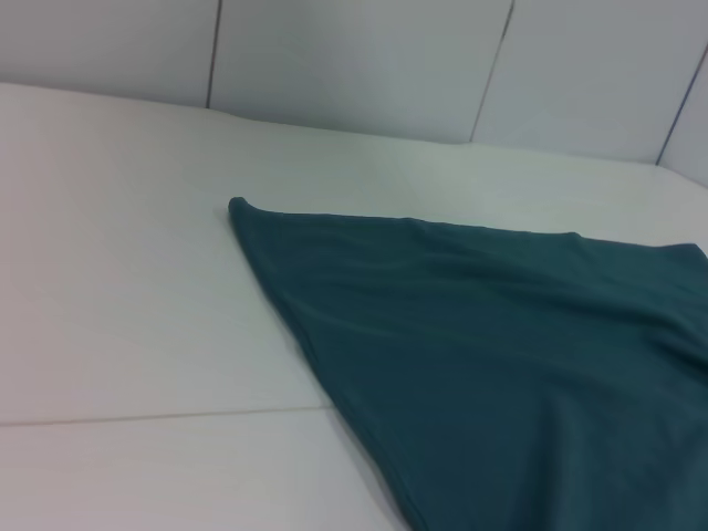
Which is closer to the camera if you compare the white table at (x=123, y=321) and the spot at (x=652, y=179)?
Should be the white table at (x=123, y=321).
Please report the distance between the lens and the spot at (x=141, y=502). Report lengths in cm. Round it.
Close to 30 cm.
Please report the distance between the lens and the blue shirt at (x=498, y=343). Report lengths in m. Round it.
Estimated at 0.48 m.
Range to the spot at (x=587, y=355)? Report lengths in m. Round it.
It's about 0.49 m away.
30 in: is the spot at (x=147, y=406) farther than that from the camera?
nope
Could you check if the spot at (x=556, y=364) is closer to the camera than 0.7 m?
yep
